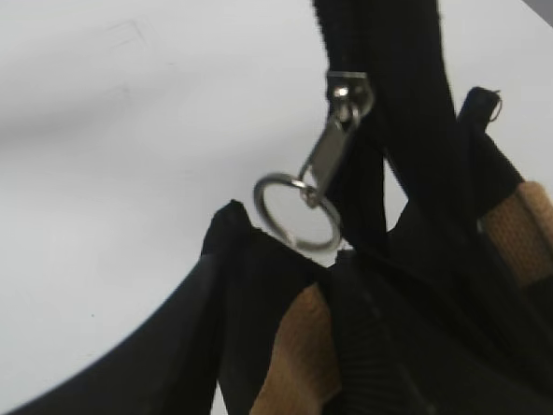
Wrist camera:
From the lens, the spot at 508,82 is about 39.0 cm away.
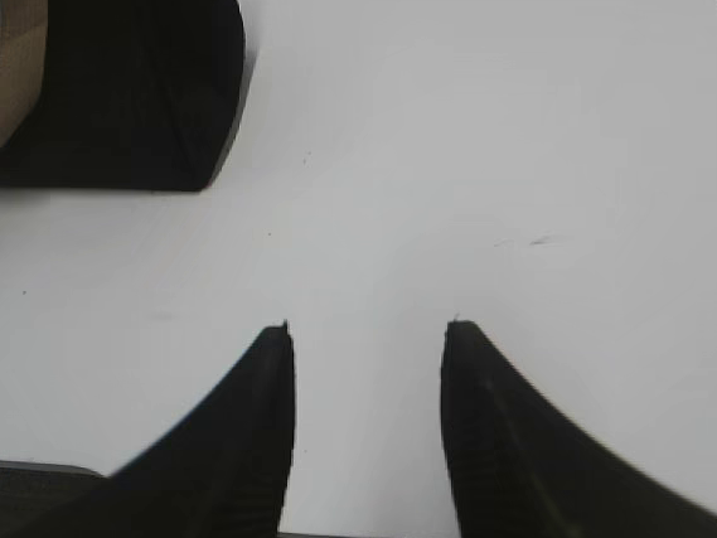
From the lens, the spot at 172,134 is about 37.7 cm away.
